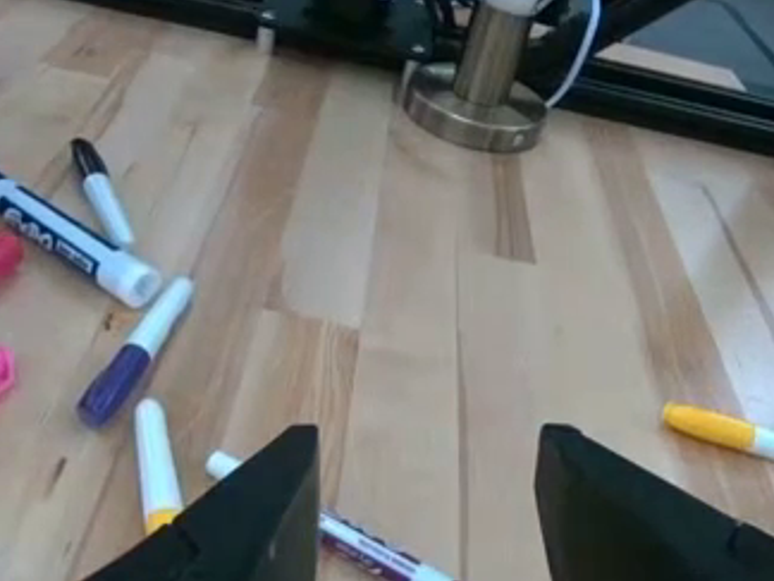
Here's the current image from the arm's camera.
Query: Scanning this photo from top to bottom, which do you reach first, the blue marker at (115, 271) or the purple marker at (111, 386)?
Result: the blue marker
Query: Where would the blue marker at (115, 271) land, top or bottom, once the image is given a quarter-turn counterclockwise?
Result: bottom
